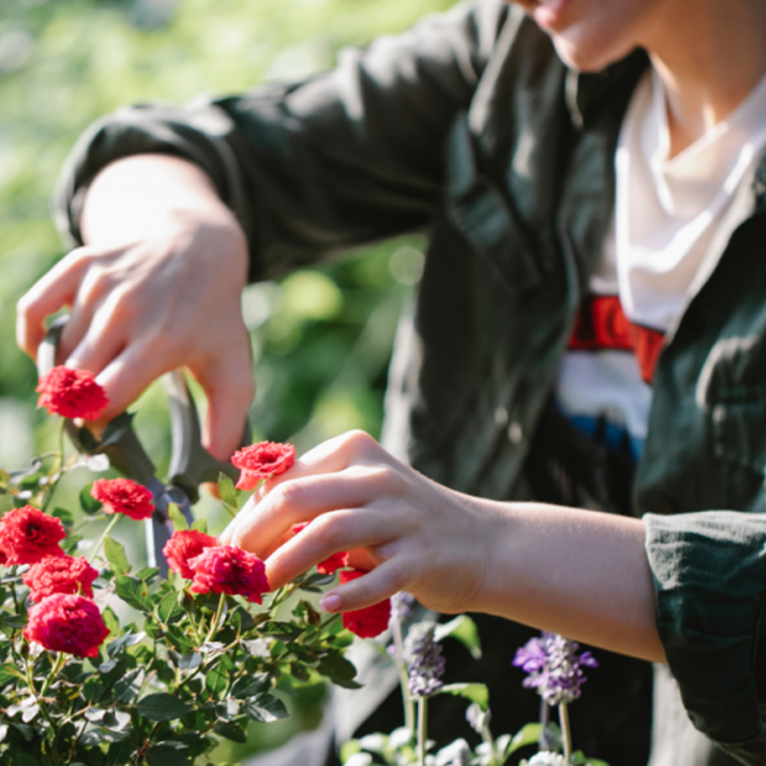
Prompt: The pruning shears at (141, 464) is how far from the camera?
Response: 820 mm.

